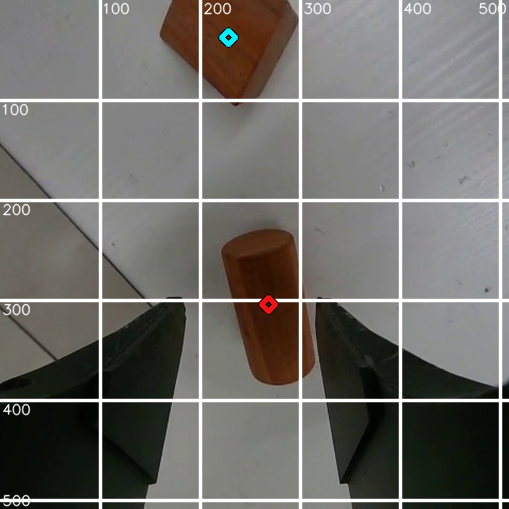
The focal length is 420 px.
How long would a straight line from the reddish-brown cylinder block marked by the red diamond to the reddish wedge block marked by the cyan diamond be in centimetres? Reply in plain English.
The real-world distance between the reddish-brown cylinder block marked by the red diamond and the reddish wedge block marked by the cyan diamond is approximately 9.1 cm.

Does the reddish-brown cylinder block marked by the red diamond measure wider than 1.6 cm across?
Yes

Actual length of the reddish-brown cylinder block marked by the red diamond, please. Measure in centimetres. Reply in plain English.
The overall length of the reddish-brown cylinder block marked by the red diamond works out to 6.4 cm.

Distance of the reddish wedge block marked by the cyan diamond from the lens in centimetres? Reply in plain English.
In this image, the depth of the reddish wedge block marked by the cyan diamond is roughly 11.9 cm.

